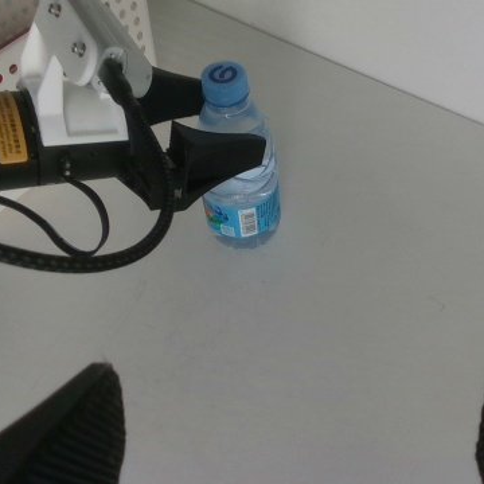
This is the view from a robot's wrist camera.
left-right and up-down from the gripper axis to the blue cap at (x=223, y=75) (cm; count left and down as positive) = (3.9, -3.3)
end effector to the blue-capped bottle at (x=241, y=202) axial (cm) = 35.4
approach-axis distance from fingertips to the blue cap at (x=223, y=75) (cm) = 32.5
